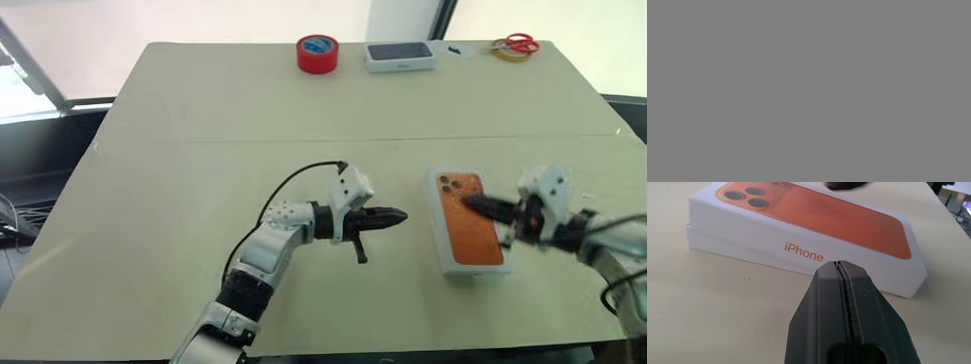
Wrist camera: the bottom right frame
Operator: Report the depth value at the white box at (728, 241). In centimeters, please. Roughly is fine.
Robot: That's 19 centimeters.
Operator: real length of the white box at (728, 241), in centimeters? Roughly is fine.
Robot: I'd say 18 centimeters.
